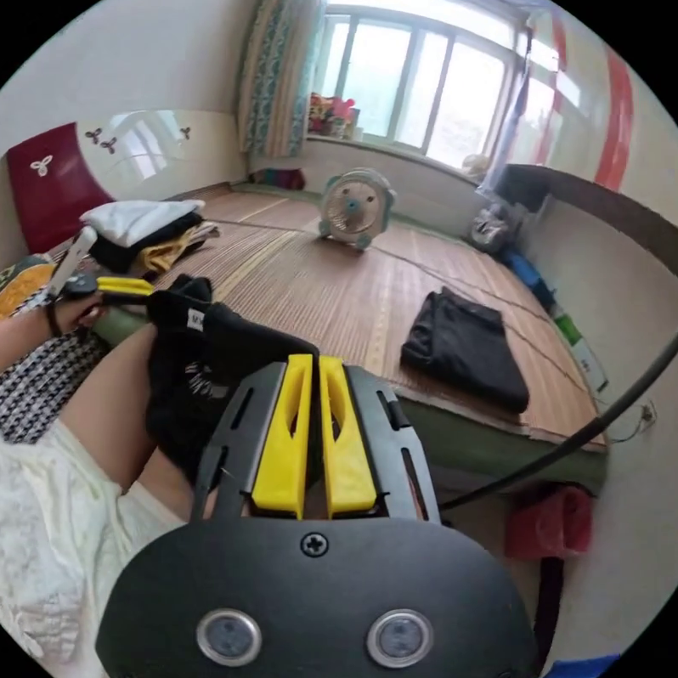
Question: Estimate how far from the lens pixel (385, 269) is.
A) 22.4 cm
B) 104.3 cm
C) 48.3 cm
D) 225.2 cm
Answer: B)

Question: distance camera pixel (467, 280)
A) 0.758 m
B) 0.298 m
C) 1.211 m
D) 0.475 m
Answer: C)

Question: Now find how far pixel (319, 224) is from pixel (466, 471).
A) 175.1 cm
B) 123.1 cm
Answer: B)

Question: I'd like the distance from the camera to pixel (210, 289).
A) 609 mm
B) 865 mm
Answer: A)

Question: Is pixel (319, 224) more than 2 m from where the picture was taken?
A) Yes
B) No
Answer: B)

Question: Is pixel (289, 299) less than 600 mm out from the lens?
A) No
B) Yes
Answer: A)

